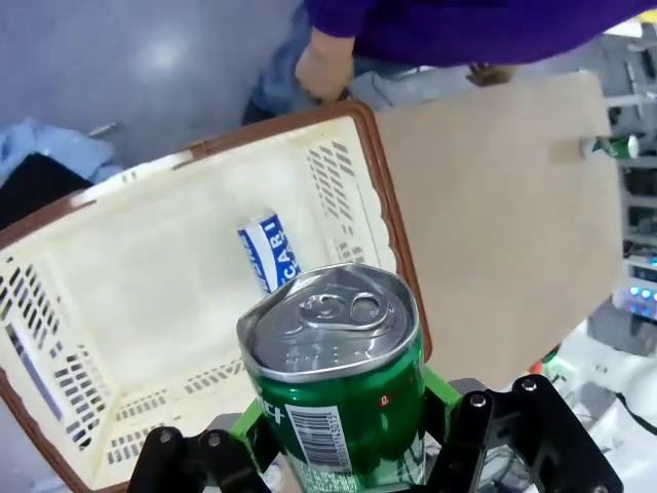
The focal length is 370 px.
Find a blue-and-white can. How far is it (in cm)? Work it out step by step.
Position in the image: (268, 251)
Edge pixels: (251, 262), (289, 245)
Span in pixels = sqrt((289 - 251)^2 + (262 - 245)^2) = 42 px
Actual span ≈ 5.0 cm
Distance = focal length * actual span / span in pixels = 370 * 5.0 / 42 = 44.0 cm
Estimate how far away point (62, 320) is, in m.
0.348
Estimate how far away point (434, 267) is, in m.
0.603
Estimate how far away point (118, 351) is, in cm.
41.9
